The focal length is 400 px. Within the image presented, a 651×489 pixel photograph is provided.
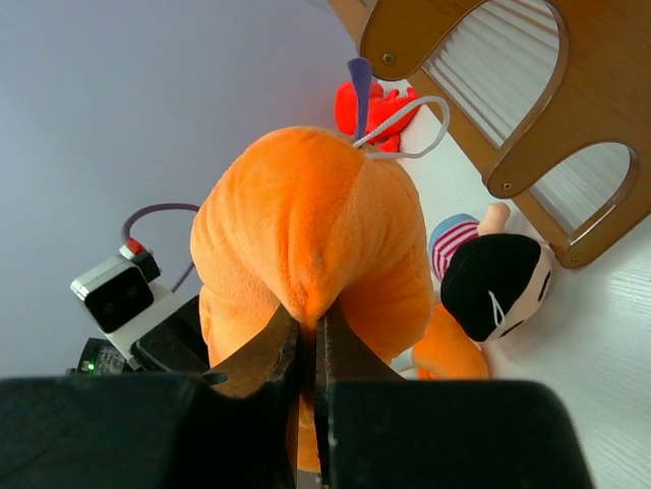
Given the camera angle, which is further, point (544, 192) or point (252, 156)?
point (544, 192)

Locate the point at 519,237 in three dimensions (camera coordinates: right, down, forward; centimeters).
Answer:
(18.6, -0.9, 39.0)

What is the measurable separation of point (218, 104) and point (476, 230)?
598mm

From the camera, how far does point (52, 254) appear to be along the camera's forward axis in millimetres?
757

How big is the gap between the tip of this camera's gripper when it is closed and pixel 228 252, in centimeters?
3.6

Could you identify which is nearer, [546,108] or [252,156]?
[252,156]

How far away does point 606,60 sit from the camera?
240 mm

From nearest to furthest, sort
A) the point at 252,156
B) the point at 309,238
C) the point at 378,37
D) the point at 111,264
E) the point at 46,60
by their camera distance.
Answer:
the point at 309,238, the point at 252,156, the point at 378,37, the point at 111,264, the point at 46,60

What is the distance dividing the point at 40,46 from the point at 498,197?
803mm

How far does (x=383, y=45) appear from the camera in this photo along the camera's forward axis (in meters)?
0.216

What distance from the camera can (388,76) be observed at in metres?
0.228

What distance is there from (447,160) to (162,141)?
546 mm

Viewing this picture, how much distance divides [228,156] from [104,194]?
0.251 m

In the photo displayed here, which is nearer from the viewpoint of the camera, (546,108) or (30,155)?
(546,108)

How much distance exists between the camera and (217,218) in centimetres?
13.6

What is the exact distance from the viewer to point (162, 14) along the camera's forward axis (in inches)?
29.64

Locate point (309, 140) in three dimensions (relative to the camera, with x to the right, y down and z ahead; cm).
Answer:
(-0.6, -3.6, 13.7)

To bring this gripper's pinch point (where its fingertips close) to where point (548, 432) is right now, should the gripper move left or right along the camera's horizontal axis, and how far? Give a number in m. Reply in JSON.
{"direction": "right", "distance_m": 0.022}

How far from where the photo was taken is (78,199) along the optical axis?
75.7 centimetres

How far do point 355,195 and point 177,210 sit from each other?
2.516ft

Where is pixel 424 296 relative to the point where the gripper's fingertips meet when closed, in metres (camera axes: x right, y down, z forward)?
(0.042, 0.000, 0.004)

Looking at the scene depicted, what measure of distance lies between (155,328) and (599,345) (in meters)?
0.376

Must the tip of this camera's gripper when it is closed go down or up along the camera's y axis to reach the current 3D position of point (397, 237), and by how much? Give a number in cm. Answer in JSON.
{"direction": "up", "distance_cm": 2.3}

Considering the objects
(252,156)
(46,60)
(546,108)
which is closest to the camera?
(252,156)

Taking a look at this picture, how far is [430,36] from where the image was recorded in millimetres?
215

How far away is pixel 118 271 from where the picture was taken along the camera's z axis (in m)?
0.283

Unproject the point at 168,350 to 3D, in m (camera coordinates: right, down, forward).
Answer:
(-0.108, 0.070, 0.271)
